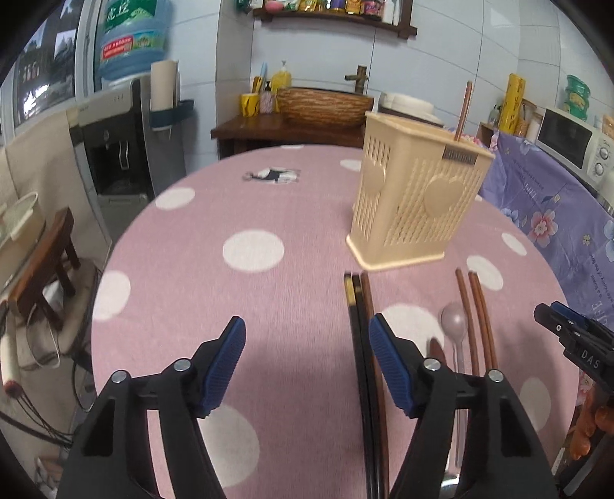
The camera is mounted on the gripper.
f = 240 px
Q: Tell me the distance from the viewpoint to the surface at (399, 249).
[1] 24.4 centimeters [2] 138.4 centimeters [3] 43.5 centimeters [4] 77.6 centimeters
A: [1]
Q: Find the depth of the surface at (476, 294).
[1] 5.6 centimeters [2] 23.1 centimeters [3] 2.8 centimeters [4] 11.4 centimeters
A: [2]
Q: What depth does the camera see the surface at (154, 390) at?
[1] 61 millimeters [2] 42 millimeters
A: [1]
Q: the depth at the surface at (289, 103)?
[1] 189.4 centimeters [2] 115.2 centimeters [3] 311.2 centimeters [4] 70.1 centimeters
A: [4]
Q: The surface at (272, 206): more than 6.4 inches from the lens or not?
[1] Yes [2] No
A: [1]
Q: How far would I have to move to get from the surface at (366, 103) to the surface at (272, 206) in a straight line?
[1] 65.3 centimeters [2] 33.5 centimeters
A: [1]
